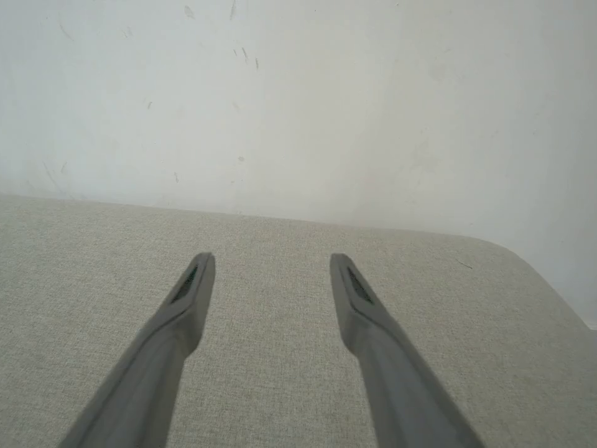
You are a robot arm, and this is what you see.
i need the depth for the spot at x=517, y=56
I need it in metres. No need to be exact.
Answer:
0.44 metres
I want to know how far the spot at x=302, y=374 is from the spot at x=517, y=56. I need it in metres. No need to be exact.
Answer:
0.50 metres
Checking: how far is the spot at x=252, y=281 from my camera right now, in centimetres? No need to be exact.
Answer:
32 centimetres
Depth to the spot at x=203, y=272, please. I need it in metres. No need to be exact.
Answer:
0.10 metres
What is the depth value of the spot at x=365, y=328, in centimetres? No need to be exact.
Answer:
8 centimetres
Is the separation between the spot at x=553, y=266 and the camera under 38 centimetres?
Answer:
No
